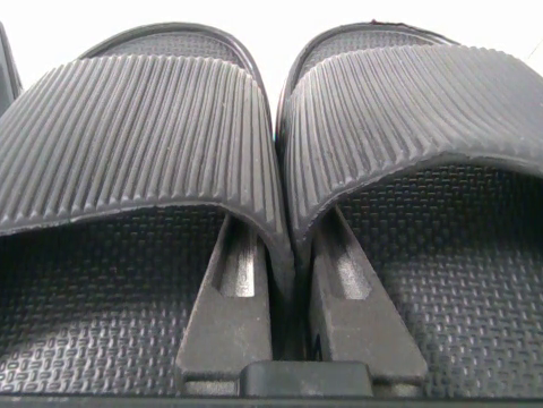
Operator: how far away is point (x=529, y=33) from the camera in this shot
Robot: Around 400 millimeters.
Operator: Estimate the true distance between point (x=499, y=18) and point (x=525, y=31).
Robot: Around 30 millimeters.
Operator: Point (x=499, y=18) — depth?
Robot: Around 399 millimeters.
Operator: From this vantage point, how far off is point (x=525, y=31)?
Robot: Around 400 millimeters.
